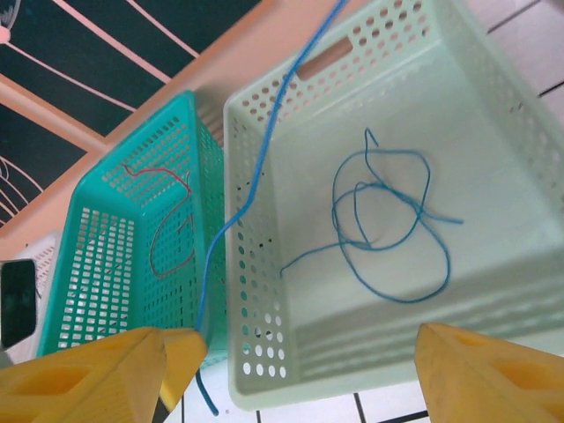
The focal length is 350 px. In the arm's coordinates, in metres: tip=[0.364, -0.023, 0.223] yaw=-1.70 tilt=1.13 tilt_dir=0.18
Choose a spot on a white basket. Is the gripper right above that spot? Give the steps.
White basket: pixel (435, 92)
Going straight down, the gripper lands at: (457, 400)
Gap right in the image ≈ 0.055 m (measured in the arm's xy plane; from this camera angle, the point appears left of the landing spot)
Gap up in the image ≈ 0.273 m
Image right, in the arm's axes = (cos(yaw), sin(yaw)) = (cos(-1.70), sin(-1.70)) = (-0.129, -0.992)
Image up, in the arm's axes = (-sin(yaw), cos(yaw)) = (0.992, -0.129)
Move = gap right * image right + gap up * image up = 0.055 * (-0.129, -0.992) + 0.273 * (0.992, -0.129) = (0.264, -0.090) m
Goal = tip + move = (0.364, -0.023) + (0.264, -0.090) = (0.628, -0.113) m
Length of the move = sqrt(0.264^2 + (-0.090)^2) = 0.279 m
Lined up (within 0.02 m)? 0.279 >= 0.02, so no
